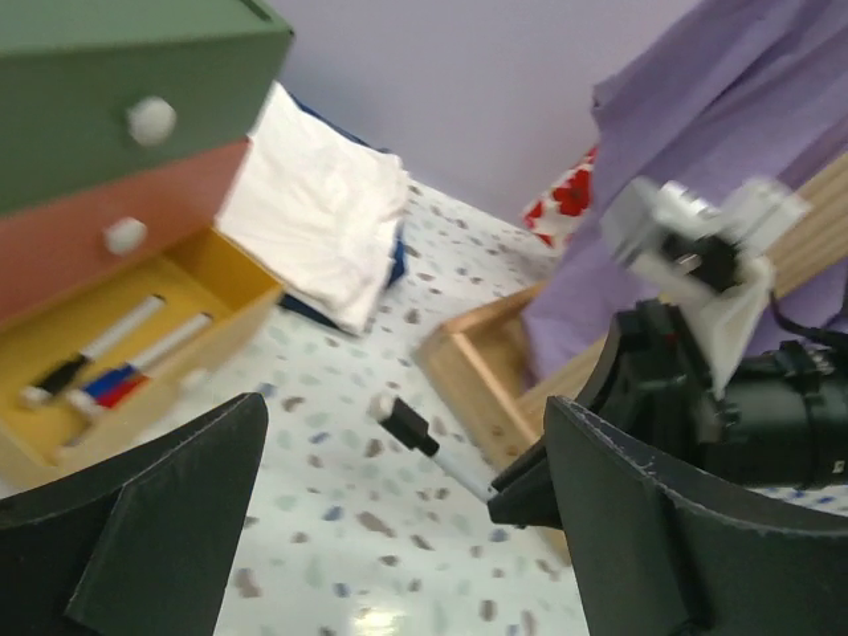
How far left or right should I steer the arm to line up with the drawer box at 204,274?
Answer:
left: 6.5 inches
Give the horizontal offset in the image from the fingertips to the marker at 60,376.
Answer:
left: 8.2 inches
left or right of the gripper, the cloth at 734,98?
Answer:
right
if the hand moves 23 inches straight ahead, does it still fall short of the cloth at 734,98
Answer:
no
From the fingertips, how far forward (along the gripper axis) is the marker at 60,376?
Answer:
3.8 inches
